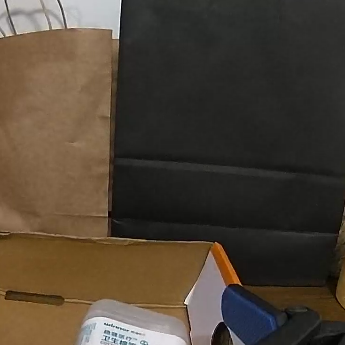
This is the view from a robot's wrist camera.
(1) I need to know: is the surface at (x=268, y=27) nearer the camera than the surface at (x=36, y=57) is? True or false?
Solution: true
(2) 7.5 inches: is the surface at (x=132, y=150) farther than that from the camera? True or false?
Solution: true
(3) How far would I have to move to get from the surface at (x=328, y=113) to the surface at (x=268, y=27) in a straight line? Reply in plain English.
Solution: It comes to 4.1 inches.
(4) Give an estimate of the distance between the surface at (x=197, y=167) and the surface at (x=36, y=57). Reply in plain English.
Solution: Estimated: 8.8 inches.
